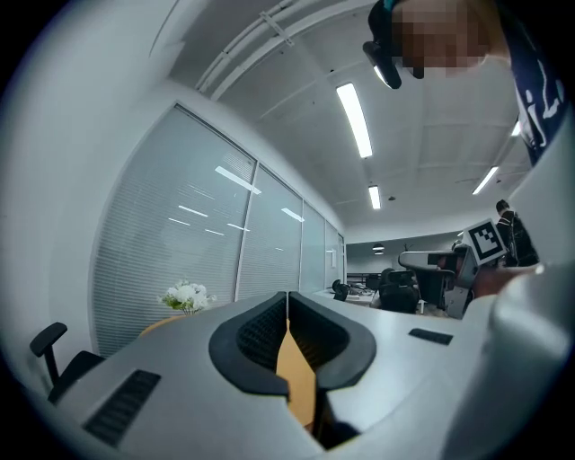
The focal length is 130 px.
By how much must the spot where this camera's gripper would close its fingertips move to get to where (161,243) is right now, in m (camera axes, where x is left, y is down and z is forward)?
(0.848, 0.052, 0.604)

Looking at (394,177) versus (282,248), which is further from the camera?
(394,177)

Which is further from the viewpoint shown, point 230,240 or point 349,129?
point 349,129

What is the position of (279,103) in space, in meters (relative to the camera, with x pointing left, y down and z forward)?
(0.092, -1.619, 1.396)

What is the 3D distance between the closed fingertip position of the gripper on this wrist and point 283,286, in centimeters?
172.9

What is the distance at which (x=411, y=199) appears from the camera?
3.595 m

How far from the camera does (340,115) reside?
1.949 meters

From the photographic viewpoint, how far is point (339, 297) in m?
1.391

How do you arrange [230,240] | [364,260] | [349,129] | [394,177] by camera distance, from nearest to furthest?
[230,240] < [349,129] < [394,177] < [364,260]

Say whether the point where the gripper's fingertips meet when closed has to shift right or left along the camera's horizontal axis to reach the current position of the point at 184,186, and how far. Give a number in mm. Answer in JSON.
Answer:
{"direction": "left", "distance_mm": 796}

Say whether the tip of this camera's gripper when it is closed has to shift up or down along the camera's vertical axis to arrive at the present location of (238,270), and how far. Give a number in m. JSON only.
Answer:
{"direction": "down", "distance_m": 0.343}

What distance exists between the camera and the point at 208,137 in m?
1.052

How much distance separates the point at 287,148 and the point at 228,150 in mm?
1320

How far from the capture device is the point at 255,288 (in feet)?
4.339

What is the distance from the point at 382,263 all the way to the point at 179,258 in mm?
6086

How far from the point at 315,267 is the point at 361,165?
2.747 metres

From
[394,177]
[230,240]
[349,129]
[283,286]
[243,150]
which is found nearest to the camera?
[230,240]

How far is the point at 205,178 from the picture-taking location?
3.362 feet

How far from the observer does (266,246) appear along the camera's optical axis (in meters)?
1.535

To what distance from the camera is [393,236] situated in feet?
12.855

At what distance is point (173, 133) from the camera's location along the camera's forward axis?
77.7 centimetres

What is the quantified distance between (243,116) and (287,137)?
1.076 meters

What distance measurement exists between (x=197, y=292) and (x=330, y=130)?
307.4cm

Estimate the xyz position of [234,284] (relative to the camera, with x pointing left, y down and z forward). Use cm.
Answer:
(47.6, 51.7, 114.9)

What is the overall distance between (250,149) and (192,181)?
0.852 m

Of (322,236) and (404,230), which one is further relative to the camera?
(404,230)

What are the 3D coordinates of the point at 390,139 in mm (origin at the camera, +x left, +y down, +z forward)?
(-2263, -1941, 2228)
